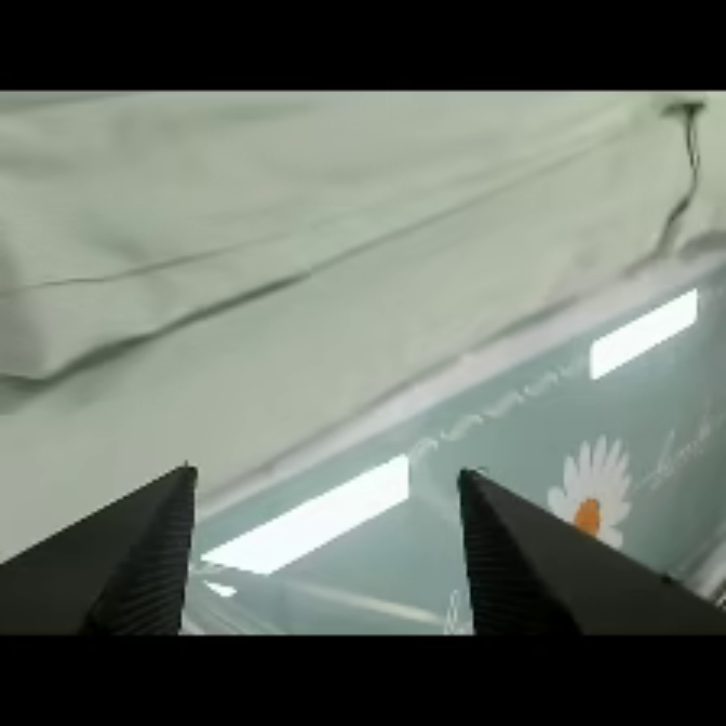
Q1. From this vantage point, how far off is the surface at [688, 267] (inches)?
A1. 20.4

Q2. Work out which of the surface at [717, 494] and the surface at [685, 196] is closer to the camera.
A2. surface at [685, 196]

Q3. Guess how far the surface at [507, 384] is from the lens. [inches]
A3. 15.5

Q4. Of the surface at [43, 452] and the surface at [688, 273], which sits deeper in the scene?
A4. surface at [688, 273]

